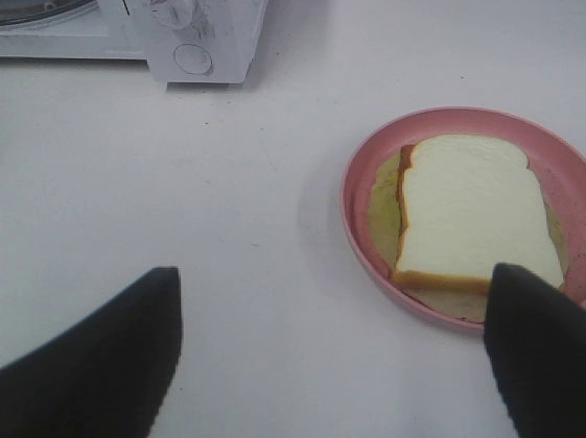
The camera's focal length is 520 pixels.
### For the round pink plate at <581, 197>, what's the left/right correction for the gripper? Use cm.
20.2 to the right

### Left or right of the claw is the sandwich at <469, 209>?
right

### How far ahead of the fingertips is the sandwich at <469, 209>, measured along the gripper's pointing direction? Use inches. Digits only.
9.2

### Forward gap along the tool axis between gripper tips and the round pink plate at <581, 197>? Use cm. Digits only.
27.6

